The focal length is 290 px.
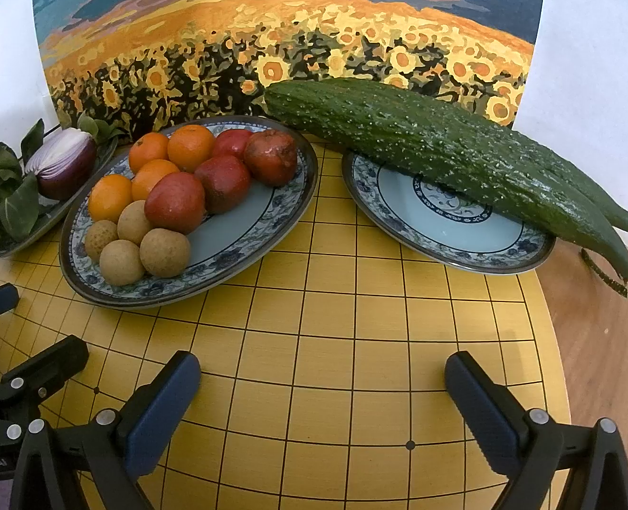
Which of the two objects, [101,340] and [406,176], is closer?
[101,340]

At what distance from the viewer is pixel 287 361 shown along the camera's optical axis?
113 millimetres

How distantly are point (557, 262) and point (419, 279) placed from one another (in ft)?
0.367

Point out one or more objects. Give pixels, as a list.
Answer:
- wooden table [618, 332]

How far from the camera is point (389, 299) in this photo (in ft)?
0.428

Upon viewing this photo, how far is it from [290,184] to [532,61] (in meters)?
0.234

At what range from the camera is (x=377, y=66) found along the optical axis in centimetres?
19.2

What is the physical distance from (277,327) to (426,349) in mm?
65

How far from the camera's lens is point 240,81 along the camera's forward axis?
21.0cm

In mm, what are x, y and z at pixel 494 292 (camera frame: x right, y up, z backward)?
(94, -18, -130)

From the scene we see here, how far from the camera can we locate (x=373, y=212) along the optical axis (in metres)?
0.143

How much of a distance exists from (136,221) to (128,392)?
0.083m

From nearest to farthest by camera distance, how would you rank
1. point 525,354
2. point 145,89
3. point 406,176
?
point 525,354
point 406,176
point 145,89

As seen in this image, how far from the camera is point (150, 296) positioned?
0.382 feet

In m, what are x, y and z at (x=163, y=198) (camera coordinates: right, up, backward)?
(-0.070, 0.027, -0.123)

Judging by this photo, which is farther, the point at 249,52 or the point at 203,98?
the point at 203,98

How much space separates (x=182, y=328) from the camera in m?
0.122

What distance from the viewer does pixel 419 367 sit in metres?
0.109
